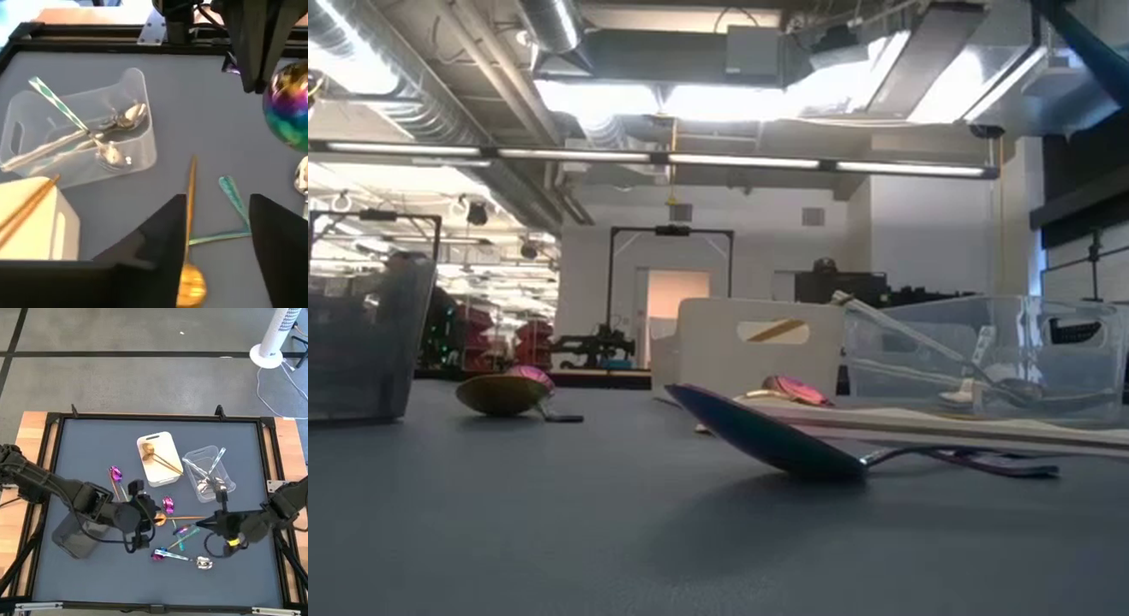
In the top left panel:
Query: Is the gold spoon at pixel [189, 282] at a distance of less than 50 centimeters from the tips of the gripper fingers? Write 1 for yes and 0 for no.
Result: 1
